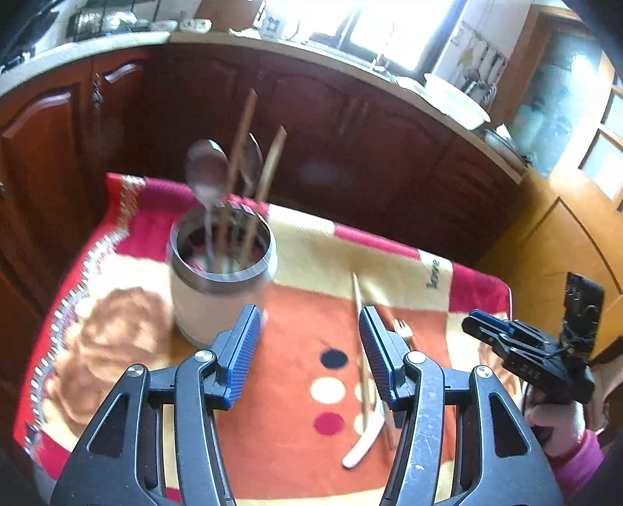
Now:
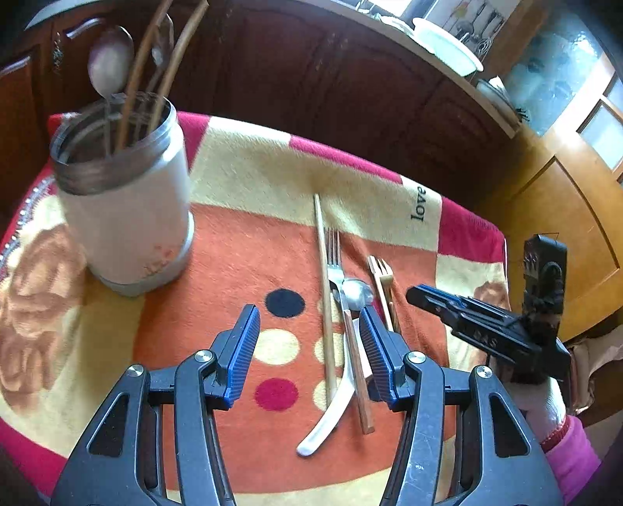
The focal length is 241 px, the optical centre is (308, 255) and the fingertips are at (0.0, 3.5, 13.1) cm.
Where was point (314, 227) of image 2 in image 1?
[353, 300]
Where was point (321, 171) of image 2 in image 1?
[357, 254]
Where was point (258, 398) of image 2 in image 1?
[315, 426]
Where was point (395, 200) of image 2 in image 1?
[414, 273]
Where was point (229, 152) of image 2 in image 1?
[287, 240]
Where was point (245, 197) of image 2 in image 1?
[301, 277]
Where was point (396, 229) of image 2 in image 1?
[415, 296]
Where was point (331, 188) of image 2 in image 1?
[365, 268]
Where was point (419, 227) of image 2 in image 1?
[433, 292]
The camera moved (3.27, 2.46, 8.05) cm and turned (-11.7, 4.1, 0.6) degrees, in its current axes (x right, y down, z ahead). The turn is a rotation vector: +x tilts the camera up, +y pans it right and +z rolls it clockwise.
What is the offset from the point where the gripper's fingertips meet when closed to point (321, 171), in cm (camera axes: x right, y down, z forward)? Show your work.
In image 1: (357, 254)
Lens distortion: too large to triangulate
Depth ≈ 26.6 cm
Right of the camera ≈ 1.4 cm
Down from the camera ≈ -9.7 cm
Offset = (right, down, depth) - fingertips = (1.4, -9.7, 26.6) - (0.0, 3.5, 13.1) = (1.4, -13.2, 13.5) cm
Between the fingers? no
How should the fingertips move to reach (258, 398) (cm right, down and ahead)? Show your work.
In image 1: (315, 426)
Lens distortion: too large to triangulate
Depth ≈ 16.2 cm
Right of the camera ≈ -3.9 cm
Down from the camera ≈ 11.2 cm
Offset = (right, down, depth) - fingertips = (-3.9, 11.2, 16.2) - (0.0, 3.5, 13.1) = (-3.9, 7.7, 3.1) cm
Between the fingers? no
